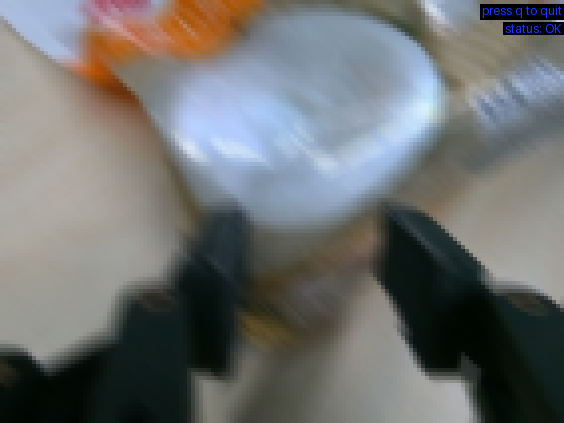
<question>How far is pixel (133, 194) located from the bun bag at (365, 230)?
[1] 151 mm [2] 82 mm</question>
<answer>2</answer>
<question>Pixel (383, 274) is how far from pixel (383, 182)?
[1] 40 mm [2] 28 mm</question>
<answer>2</answer>
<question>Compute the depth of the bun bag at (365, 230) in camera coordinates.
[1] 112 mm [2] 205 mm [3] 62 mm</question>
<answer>1</answer>
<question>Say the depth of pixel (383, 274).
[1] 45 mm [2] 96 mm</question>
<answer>2</answer>
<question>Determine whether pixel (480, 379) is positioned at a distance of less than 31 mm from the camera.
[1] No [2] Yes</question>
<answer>1</answer>
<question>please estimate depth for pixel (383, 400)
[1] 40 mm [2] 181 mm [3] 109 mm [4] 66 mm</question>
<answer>3</answer>
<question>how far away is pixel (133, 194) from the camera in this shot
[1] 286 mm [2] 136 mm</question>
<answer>2</answer>
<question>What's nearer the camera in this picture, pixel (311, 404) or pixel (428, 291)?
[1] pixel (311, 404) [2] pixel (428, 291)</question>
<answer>2</answer>
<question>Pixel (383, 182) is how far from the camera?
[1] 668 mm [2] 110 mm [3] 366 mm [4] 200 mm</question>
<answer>2</answer>
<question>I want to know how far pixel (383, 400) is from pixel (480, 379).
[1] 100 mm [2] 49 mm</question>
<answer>2</answer>
